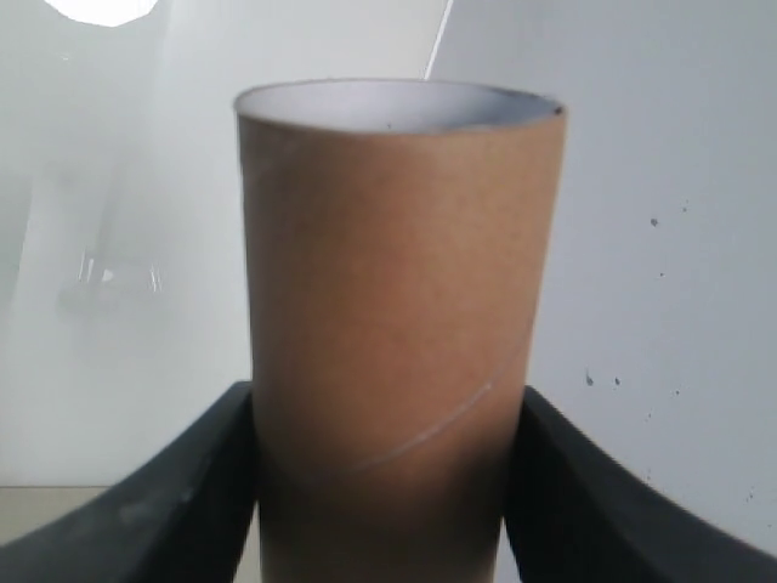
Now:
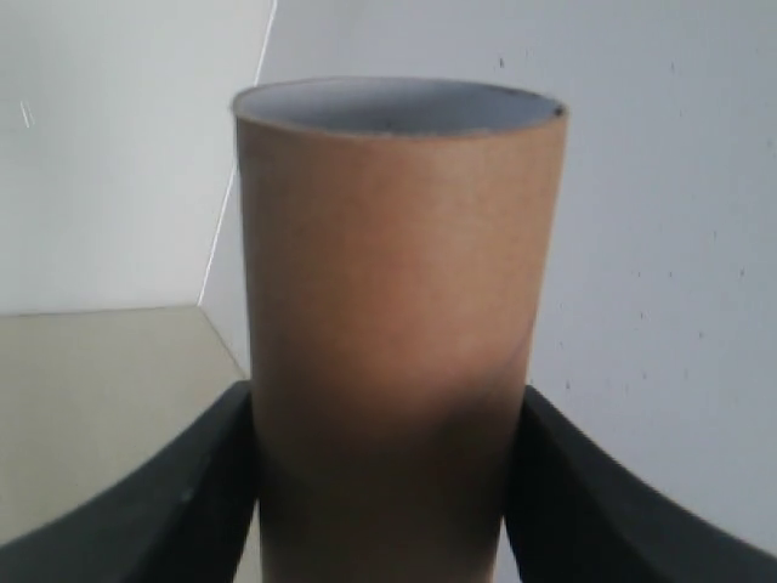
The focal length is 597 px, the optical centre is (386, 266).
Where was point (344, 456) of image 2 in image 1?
moved
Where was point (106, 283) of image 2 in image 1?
hidden
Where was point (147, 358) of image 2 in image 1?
hidden
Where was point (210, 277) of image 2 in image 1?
hidden
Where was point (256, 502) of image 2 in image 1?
on the gripper
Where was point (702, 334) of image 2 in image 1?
out of view
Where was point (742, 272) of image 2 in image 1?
out of view
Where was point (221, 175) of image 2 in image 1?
hidden
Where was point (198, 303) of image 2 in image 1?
hidden
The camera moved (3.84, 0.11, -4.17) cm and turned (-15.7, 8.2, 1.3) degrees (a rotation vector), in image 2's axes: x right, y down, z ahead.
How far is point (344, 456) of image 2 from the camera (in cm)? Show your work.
In image 1: it moved, so can't triangulate
Estimated depth ≈ 8.5 cm
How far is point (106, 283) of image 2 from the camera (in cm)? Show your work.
In image 1: hidden, so can't triangulate
Estimated depth ≈ 89.6 cm
